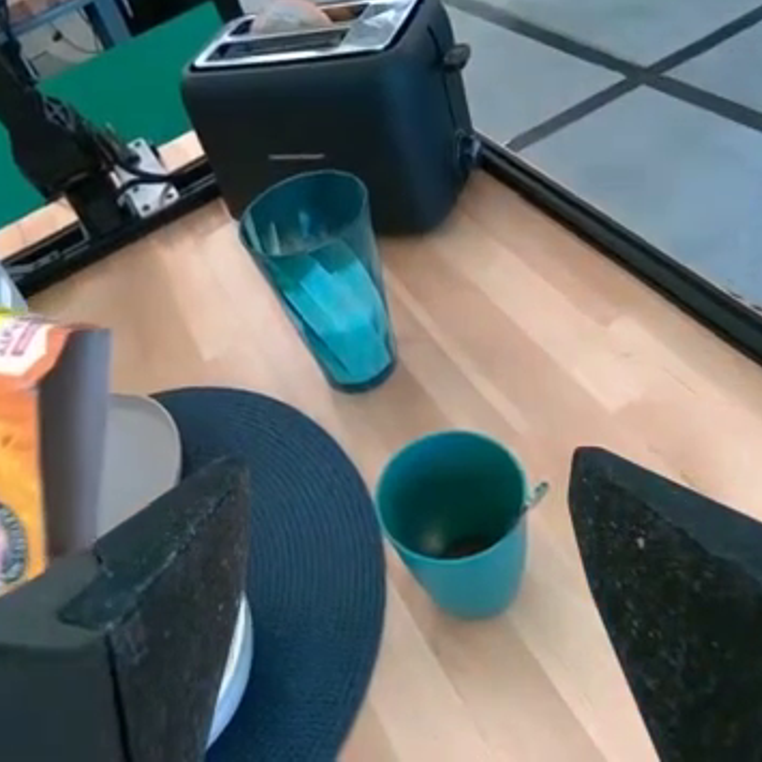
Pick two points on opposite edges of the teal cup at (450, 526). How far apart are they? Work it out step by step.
Physical size ≈ 9.3 cm
Edge pixels: (431, 596), (478, 431)
Size in the image = sqrt((478 - 431)^2 + (596 - 431)^2) = 172 px
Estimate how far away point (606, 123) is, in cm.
211.5
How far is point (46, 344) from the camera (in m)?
0.302
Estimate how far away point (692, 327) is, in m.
0.507
